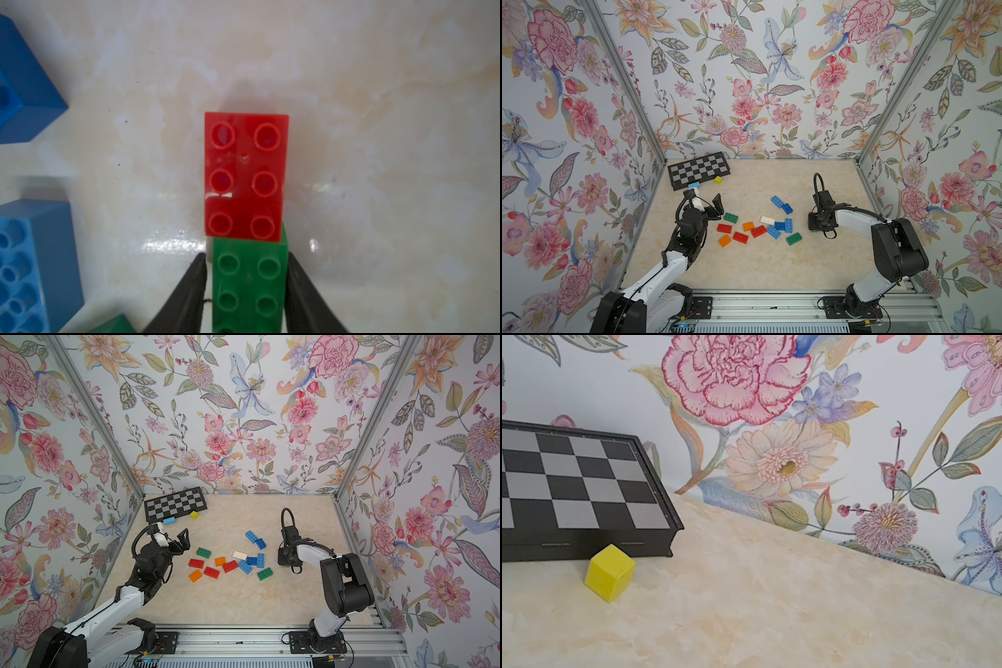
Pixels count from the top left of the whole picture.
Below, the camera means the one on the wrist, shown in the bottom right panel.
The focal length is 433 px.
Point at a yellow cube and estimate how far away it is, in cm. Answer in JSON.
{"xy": [609, 572], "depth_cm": 35.9}
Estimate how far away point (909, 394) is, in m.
0.50
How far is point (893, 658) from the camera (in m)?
0.45
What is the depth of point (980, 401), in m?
0.51
